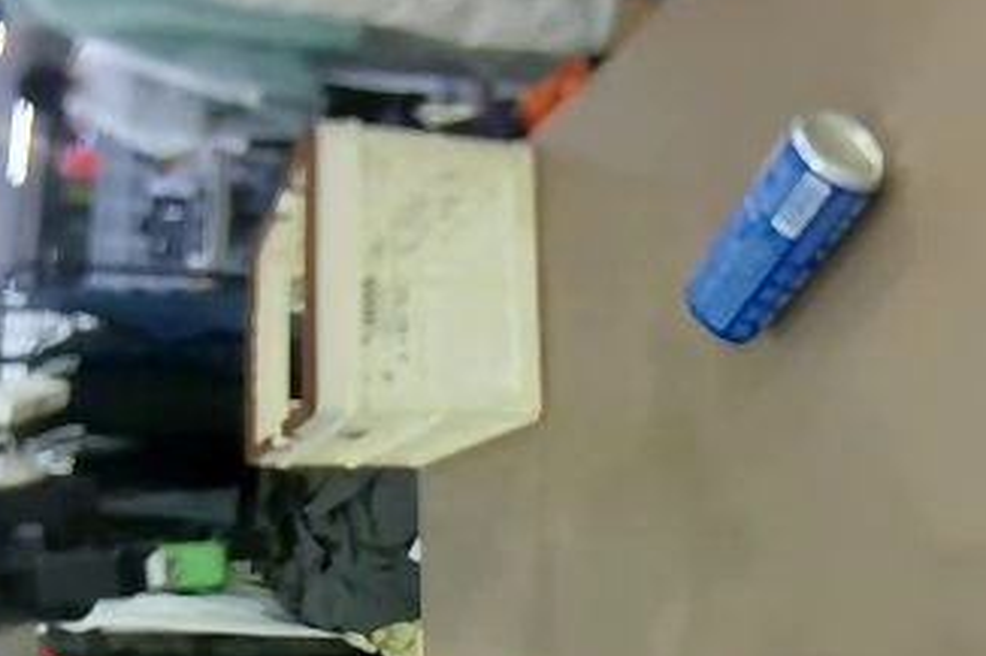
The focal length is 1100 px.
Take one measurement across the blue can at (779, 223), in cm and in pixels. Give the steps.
True size ≈ 5.0 cm
Endpoints: (745, 201), (828, 256)
Size in pixels = sqrt((828 - 745)^2 + (256 - 201)^2) = 100 px
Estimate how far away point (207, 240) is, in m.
3.48
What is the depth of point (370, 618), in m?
1.87
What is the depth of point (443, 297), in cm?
90.2
